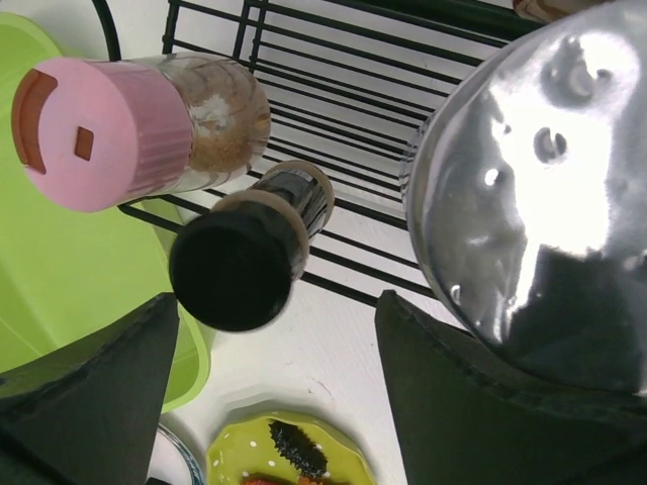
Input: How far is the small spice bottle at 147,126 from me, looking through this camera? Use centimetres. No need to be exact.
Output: About 13 centimeters from the camera.
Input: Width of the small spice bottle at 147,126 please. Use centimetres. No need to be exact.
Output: Best guess: 5 centimeters.
